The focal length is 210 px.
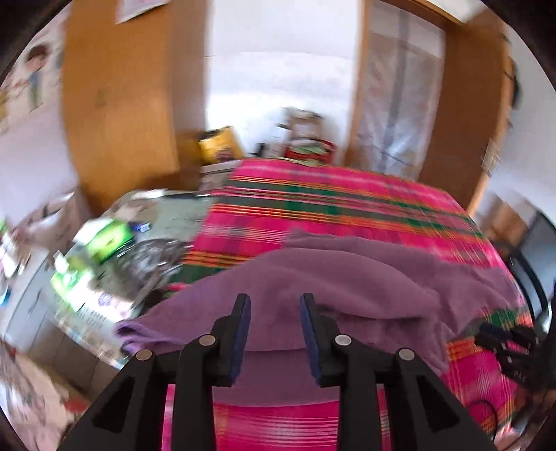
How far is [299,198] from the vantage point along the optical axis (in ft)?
1.48

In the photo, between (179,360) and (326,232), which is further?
(326,232)

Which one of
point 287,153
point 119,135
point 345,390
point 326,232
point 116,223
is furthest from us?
point 287,153

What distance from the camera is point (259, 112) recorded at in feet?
3.96

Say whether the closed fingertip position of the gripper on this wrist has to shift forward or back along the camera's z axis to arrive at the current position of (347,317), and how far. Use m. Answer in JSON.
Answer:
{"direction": "forward", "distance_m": 0.051}

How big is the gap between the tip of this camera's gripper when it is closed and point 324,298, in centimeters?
6.9

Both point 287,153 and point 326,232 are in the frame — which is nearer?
point 326,232

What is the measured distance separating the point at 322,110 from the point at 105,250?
1.39 m

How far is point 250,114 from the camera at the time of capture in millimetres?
1223

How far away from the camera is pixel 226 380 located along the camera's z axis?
6.2 cm

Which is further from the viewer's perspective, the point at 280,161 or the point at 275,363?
the point at 280,161

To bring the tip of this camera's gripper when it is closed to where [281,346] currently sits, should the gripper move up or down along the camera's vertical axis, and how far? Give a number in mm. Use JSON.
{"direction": "down", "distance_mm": 55}

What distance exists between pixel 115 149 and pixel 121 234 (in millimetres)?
716

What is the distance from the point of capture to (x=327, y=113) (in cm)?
118.6

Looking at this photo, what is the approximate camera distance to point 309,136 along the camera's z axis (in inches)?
46.65

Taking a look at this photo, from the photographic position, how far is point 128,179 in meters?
0.93

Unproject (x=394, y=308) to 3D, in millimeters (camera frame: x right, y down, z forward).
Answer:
(111, 61, 170)

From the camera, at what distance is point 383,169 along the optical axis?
166.9 centimetres

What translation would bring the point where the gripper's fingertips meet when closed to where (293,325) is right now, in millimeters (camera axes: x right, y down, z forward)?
(16, 38, 48)

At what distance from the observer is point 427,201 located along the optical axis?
520 millimetres

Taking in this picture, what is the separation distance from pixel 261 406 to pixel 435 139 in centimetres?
201.9

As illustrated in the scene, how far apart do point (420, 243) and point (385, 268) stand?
25.1 cm

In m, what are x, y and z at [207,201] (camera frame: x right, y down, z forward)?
(-0.221, -0.136, 0.659)

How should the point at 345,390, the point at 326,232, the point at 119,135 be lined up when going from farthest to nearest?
the point at 119,135
the point at 326,232
the point at 345,390

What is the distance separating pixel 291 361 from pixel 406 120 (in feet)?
6.47

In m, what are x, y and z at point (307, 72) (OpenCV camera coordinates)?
(0.201, -1.074, 1.006)

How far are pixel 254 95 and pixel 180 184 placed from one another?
75.7 cm
